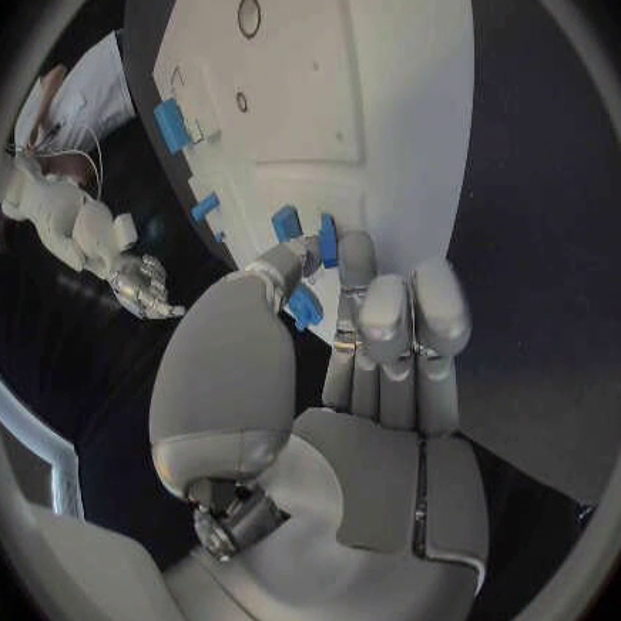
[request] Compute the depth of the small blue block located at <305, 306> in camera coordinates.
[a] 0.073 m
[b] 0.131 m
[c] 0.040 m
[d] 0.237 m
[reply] [d]
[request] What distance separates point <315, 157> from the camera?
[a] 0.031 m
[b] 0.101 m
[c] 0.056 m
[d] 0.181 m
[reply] [b]
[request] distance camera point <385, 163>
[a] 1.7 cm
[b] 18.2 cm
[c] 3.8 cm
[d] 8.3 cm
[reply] [d]
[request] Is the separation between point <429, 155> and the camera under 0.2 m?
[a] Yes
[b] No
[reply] [a]
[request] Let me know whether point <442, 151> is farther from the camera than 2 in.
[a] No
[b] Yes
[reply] [b]
